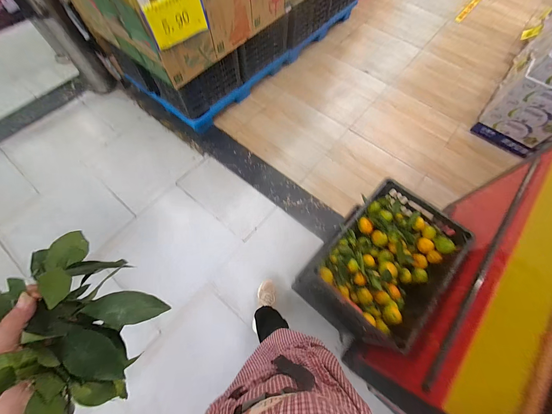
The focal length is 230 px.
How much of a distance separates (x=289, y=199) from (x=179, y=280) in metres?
0.79

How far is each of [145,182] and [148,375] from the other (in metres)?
1.08

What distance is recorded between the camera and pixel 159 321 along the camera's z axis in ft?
3.75

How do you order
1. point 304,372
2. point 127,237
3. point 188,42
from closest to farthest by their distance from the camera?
1. point 304,372
2. point 188,42
3. point 127,237

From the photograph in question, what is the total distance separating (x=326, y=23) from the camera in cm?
231.9

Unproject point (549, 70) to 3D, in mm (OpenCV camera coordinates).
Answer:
(1630, -818, 1395)

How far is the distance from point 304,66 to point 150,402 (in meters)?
2.65

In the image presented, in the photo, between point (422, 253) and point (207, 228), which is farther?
point (207, 228)

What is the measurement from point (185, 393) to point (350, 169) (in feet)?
5.15

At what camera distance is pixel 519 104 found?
1557 mm

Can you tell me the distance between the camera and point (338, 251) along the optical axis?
826mm

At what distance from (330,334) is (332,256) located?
0.71 m

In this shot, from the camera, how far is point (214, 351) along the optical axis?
1.19 metres

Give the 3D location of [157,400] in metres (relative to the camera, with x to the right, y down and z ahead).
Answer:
(-0.535, 0.876, 1.056)

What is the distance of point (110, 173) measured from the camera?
1.56 metres

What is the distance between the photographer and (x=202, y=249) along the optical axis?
1344 millimetres

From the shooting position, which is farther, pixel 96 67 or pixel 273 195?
pixel 96 67

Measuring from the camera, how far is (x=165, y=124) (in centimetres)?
176.2

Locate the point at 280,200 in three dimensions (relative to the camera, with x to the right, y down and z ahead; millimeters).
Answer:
(30, -45, 1516)

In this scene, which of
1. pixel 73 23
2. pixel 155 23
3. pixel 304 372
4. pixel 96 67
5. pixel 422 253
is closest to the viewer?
pixel 304 372

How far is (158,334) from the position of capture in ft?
3.71

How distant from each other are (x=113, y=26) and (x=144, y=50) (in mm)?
294

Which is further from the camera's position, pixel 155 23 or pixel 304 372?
pixel 155 23
